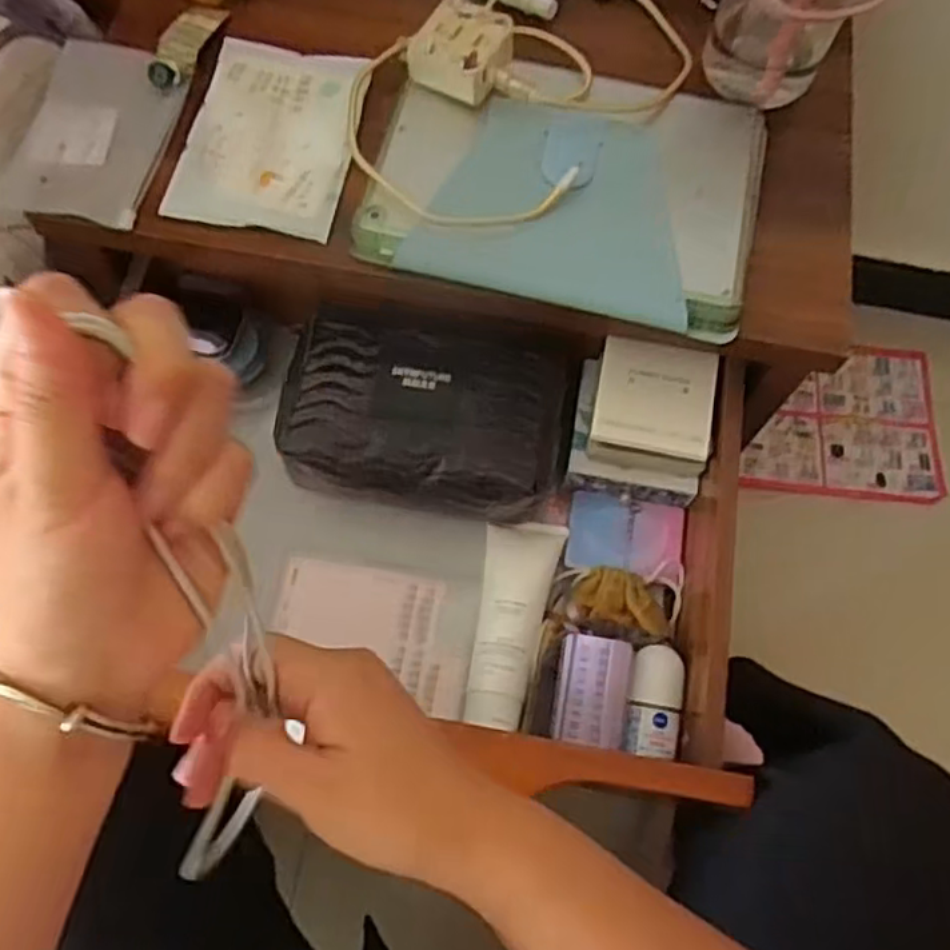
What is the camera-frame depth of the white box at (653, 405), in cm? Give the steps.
Edges: (664, 344), (644, 467)
Actual span across the view ≈ 9.1 cm
Span in the image = √((664 - 644)² + (467 - 344)²) = 125 px
Focal length ≈ 830 px
Distance = focal length × actual span / span in the image = 830 × 9.1 / 125 = 60.4 cm
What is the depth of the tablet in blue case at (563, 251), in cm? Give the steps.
Edges: (381, 146), (753, 233)
Actual span across the view ≈ 25.7 cm
Span in the image = √((753 - 381)² + (233 - 146)²) = 382 px
Distance = focal length × actual span / span in the image = 830 × 25.7 / 382 = 55.8 cm
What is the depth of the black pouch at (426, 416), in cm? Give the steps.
Edges: (281, 387), (570, 441)
Actual span across the view ≈ 21.1 cm
Span in the image = √((570 - 281)² + (441 - 387)²) = 294 px
Distance = focal length × actual span / span in the image = 830 × 21.1 / 294 = 59.6 cm
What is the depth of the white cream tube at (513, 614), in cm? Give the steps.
Edges: (528, 522), (499, 730)
Actual span across the view ≈ 14.8 cm
Span in the image = √((528 - 499)² + (730 - 522)²) = 210 px
Distance = focal length × actual span / span in the image = 830 × 14.8 / 210 = 58.5 cm
